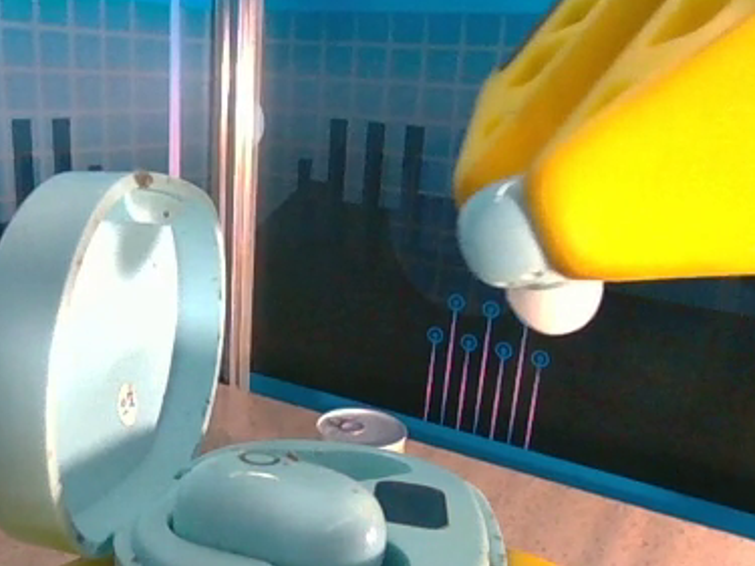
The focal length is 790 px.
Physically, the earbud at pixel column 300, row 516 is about 2.0 cm in length.
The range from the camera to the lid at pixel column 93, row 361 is 8.3 cm.
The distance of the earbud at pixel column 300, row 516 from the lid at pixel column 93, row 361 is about 2.9 cm.
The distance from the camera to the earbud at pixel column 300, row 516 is 7.0 cm.
